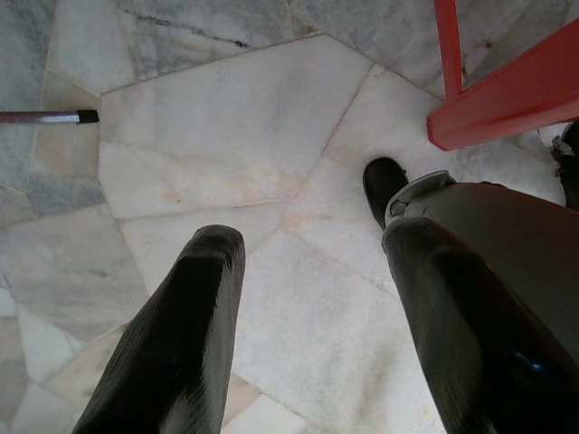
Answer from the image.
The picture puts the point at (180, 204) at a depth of 27.1 in.
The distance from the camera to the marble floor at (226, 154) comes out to 25.7 in.
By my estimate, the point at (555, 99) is 11.0 in from the camera.
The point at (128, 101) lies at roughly 26.2 in from the camera.
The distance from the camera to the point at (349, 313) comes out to 26.5 in.
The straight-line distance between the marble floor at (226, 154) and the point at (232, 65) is 5.9 in.
